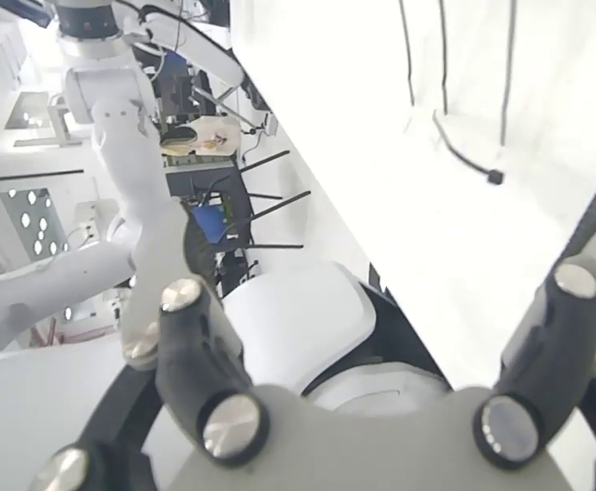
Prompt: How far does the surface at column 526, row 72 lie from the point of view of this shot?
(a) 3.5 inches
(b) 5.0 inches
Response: b

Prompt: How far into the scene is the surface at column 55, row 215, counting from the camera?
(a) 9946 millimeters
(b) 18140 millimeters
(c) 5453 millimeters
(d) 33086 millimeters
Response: c

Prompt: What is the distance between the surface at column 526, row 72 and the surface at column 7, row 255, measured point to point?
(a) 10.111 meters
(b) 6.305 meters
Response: b

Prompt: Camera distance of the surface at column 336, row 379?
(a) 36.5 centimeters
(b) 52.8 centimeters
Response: b

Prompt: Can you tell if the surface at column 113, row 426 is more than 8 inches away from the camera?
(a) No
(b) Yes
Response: a

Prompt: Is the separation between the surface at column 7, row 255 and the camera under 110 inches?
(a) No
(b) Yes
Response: a

